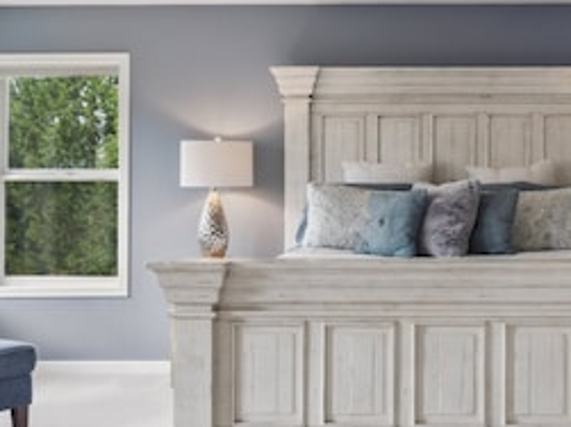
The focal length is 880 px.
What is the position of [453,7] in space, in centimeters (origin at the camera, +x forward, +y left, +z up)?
(567, -110, 135)

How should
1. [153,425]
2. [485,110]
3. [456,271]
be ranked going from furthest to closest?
[485,110] > [153,425] > [456,271]

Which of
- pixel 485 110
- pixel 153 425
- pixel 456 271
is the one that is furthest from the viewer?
pixel 485 110

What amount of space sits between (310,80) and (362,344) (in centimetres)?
272

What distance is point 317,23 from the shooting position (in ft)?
19.2

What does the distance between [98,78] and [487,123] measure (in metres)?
2.64

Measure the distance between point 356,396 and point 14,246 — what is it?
3726 mm

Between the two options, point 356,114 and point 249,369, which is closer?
point 249,369

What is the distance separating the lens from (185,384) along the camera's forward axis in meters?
3.39

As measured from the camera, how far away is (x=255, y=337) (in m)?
3.37

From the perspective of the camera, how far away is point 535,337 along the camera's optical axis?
316 centimetres

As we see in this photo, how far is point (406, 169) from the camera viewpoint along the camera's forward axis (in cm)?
538

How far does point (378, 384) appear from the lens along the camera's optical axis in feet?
10.8

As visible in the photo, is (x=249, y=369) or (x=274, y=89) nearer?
(x=249, y=369)

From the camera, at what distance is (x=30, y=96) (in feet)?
20.8

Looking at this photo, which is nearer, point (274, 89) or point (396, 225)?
point (396, 225)

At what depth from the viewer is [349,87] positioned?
5.64 m

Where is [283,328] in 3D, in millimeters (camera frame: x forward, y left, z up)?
(3346, 0, -431)

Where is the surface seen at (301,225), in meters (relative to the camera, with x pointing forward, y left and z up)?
(5.41, -0.11, -0.08)

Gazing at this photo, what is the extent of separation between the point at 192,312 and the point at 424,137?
264 cm

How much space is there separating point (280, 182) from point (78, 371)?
1806mm

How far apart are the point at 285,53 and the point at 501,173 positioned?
1664 mm

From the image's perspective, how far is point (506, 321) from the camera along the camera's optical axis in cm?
318
